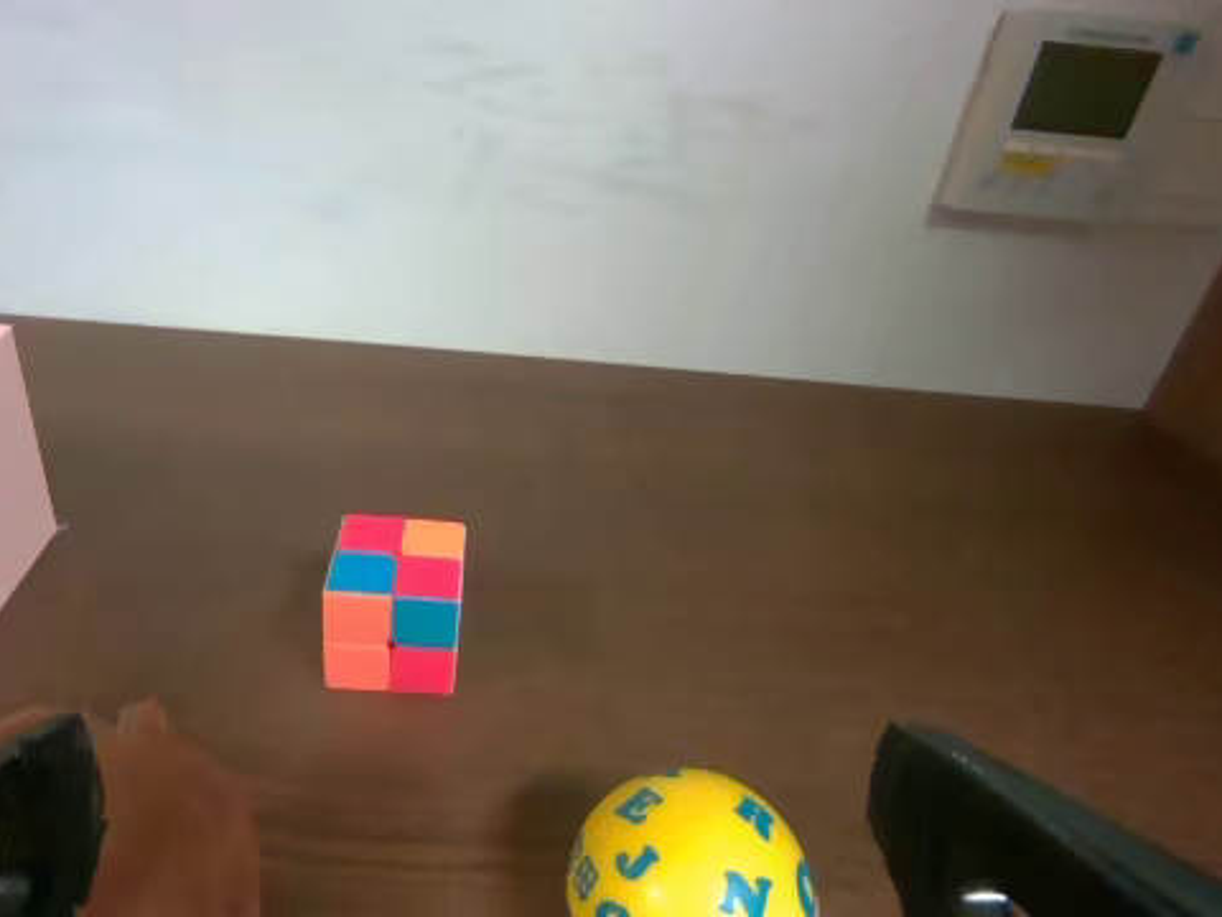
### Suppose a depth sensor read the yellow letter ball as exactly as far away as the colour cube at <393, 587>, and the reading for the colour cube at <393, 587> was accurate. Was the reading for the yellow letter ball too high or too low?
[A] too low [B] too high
B

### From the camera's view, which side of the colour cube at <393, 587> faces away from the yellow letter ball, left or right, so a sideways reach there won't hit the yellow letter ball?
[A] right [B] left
B

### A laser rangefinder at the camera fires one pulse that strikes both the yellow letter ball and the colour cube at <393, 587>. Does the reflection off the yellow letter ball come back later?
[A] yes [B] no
B

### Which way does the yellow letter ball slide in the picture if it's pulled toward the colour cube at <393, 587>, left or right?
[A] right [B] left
B

